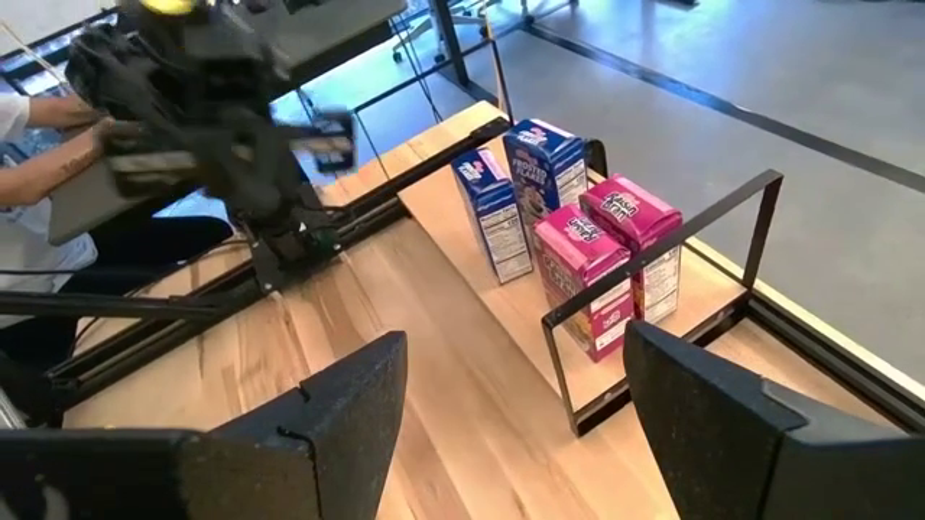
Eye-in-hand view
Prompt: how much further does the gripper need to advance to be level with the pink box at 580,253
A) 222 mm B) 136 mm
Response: A)

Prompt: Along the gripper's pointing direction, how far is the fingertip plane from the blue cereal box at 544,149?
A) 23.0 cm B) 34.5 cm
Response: B)

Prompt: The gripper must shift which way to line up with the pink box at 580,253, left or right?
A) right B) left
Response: A)

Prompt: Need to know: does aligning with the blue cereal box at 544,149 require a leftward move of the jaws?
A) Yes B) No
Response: B)

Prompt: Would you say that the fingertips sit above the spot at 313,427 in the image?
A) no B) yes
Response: B)

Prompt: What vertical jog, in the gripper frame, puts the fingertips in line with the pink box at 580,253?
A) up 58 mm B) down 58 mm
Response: B)

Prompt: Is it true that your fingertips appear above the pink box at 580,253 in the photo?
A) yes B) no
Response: B)

